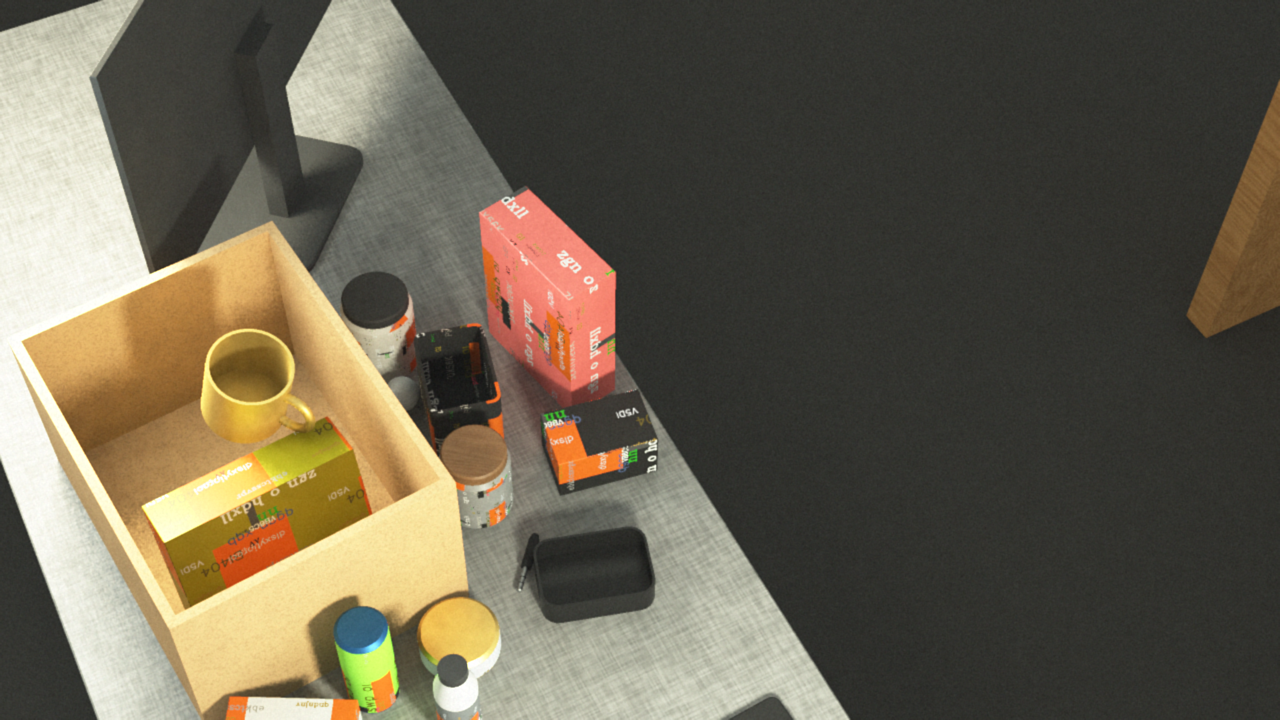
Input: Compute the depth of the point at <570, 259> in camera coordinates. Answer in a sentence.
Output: The camera is 1.98 m from the point at <570, 259>.
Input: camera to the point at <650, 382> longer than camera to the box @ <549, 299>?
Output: Yes
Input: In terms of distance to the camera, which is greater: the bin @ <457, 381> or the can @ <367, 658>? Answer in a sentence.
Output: It would be the bin.
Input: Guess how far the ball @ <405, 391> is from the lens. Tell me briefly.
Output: Estimated at 2.09 m.
